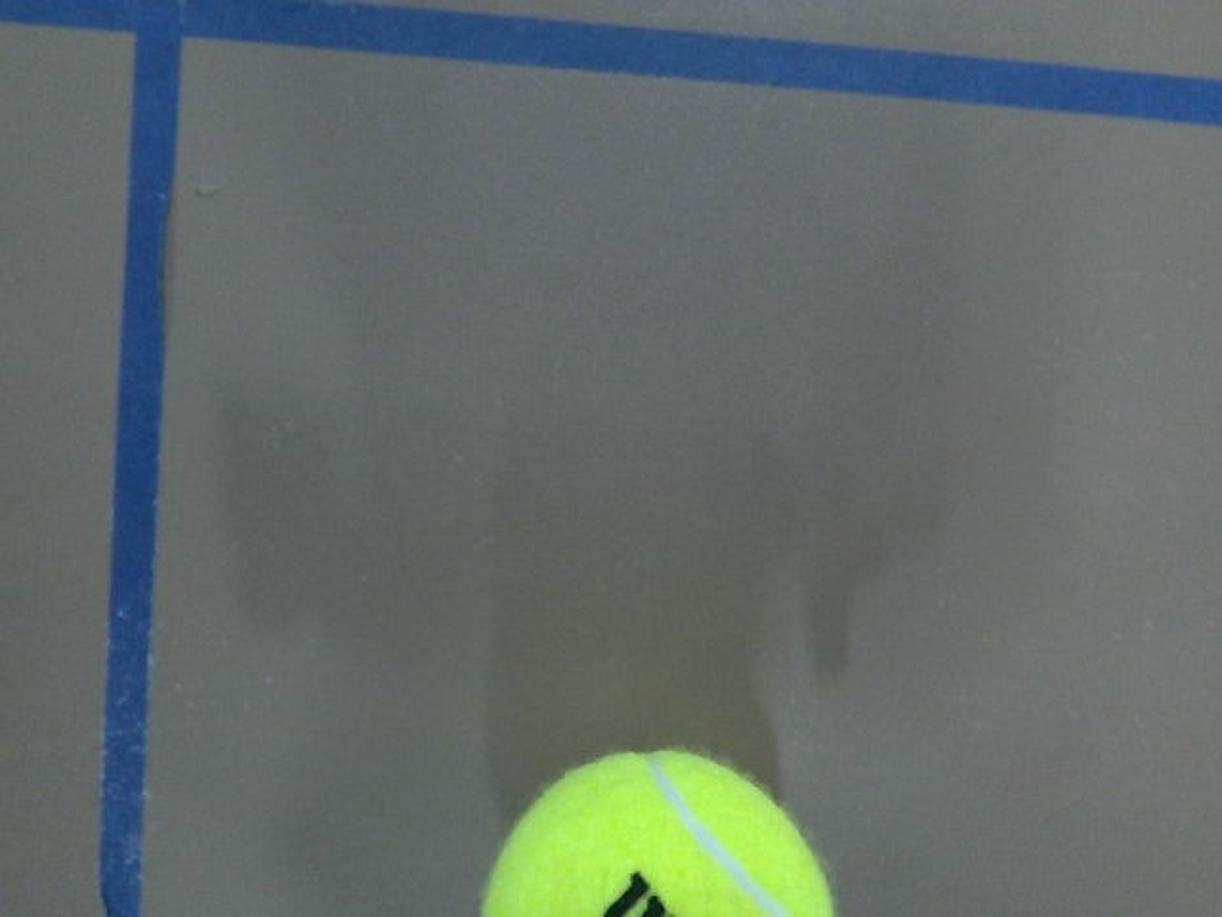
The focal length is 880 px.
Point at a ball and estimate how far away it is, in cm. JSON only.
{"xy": [659, 831], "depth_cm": 15.8}
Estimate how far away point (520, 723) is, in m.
0.21
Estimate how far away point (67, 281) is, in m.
0.20
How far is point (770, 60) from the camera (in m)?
0.19
